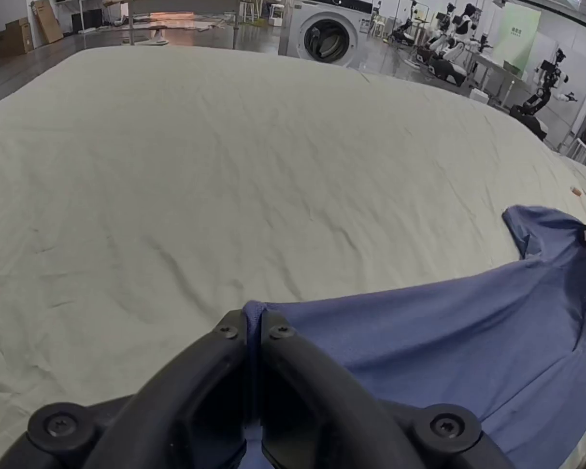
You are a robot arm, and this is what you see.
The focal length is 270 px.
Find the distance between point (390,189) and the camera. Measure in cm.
That's 37.5 cm.

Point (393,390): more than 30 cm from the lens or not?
no

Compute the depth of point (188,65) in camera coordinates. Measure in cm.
The camera is 56.0 cm from point (188,65).

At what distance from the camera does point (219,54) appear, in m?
I'd estimate 0.658 m.

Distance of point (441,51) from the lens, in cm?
Its depth is about 377.6 cm.

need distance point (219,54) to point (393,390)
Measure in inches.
Approximately 33.4 in.

